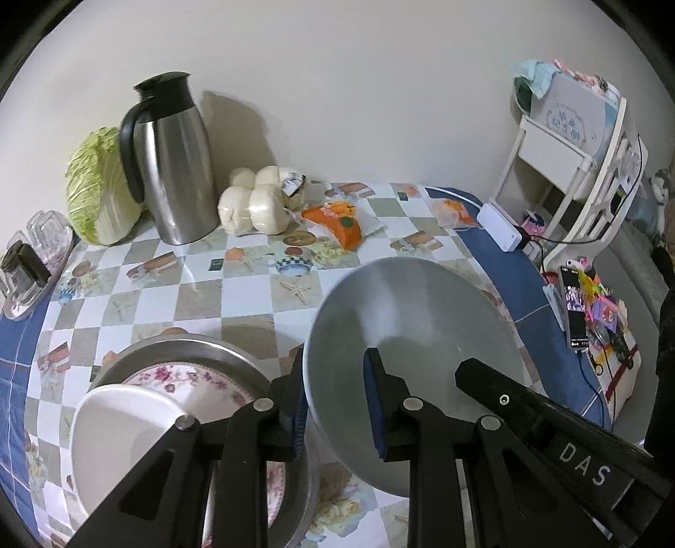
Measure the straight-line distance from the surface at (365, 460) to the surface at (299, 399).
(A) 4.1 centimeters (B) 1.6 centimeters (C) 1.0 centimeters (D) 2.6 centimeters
(A)

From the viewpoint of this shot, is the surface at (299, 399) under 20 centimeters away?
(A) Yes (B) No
(A)

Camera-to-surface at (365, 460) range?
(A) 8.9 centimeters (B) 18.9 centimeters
(A)

